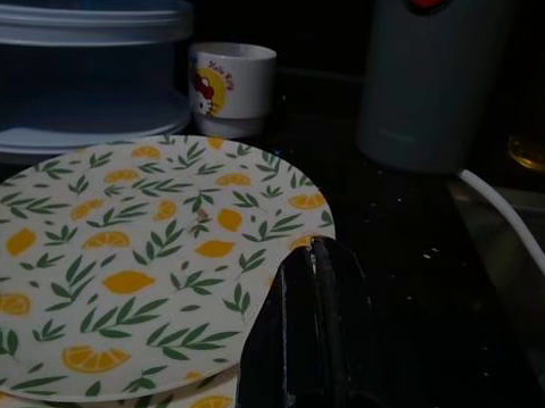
Point (449,134) — depth?
approx. 40.0 centimetres
Tell me how far into the scene point (381,374) sits, measured from the camera.
approx. 6.8 centimetres
Check whether the distance from the camera to point (165,354) is below 9.2 centimetres. True or false?
false
Compute the depth of point (117,258) in camera coordinates.
approx. 23.3 centimetres
